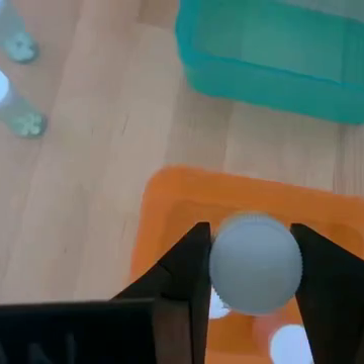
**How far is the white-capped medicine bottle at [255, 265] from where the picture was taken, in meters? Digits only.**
0.09

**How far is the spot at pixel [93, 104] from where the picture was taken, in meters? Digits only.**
0.28

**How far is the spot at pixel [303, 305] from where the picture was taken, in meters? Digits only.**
0.09

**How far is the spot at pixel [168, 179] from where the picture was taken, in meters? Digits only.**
0.25

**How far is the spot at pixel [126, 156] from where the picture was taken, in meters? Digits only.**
0.27

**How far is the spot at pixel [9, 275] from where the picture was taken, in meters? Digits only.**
0.25

